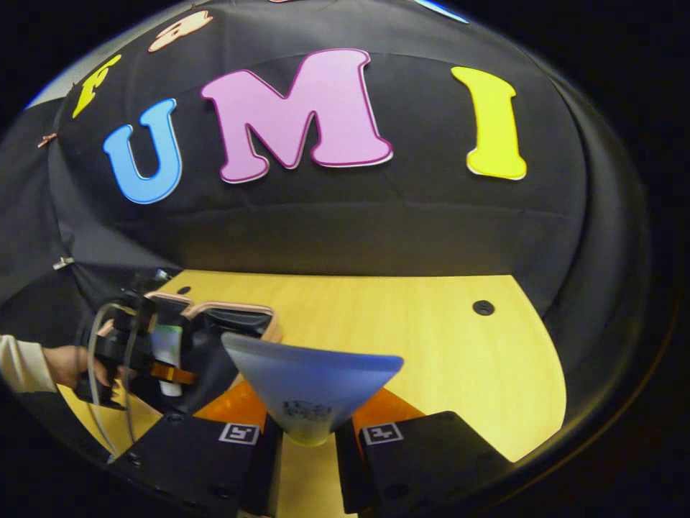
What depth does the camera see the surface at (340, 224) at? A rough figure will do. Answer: 19 inches.
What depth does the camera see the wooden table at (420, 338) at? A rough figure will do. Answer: 15 inches.
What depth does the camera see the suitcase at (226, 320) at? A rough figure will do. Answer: 17 inches.
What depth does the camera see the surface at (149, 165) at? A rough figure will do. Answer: 15 inches.
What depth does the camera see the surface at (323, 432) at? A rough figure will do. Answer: 3 inches.
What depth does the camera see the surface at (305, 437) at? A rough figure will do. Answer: 3 inches.
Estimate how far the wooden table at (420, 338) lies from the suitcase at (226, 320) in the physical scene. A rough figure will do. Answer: 16 inches.
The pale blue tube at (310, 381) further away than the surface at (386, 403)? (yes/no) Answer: No.
